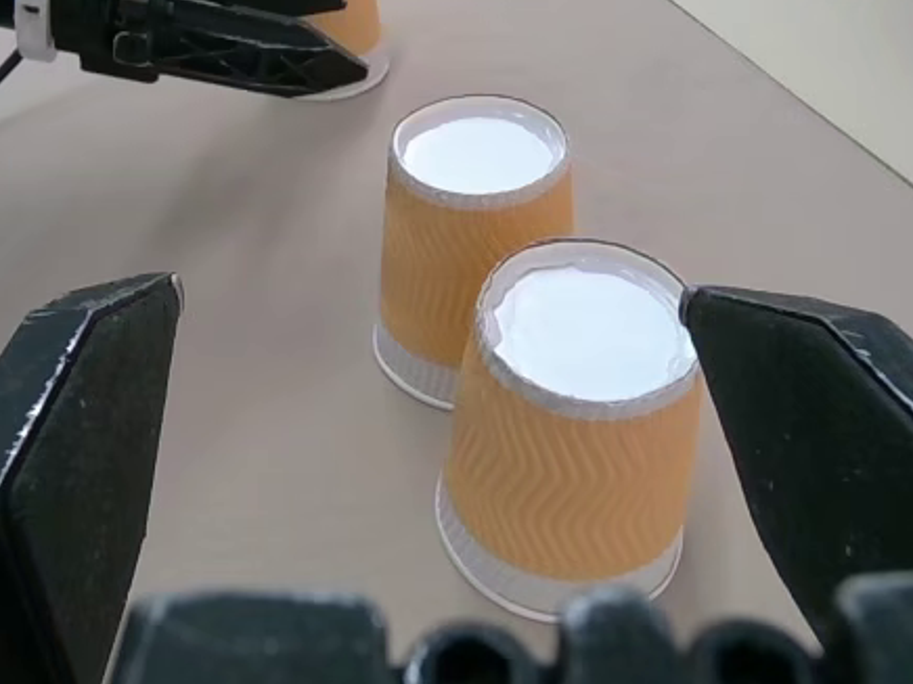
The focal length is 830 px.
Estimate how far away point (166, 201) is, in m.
0.368
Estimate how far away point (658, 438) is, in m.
0.174
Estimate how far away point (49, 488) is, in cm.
6.3
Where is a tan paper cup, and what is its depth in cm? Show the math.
Pixel: (564, 482)
Edges: (455, 414), (693, 449)
Size in the image = √((693 - 455)² + (449 - 414)²) = 241 px
True size ≈ 5.5 cm
Distance from the camera = focal length · true size / size in the image = 830 · 5.5 / 241 = 18.9 cm
